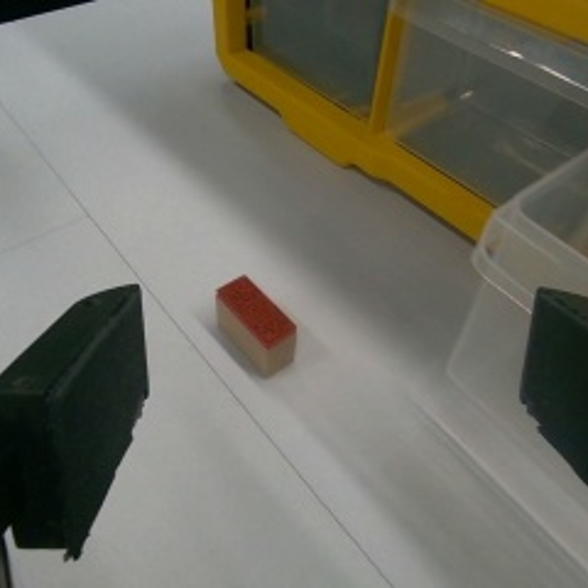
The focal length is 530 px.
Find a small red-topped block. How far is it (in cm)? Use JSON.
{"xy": [256, 324], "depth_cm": 20.5}
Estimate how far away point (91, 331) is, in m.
0.081
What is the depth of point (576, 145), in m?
0.204
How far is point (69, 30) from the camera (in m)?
0.405
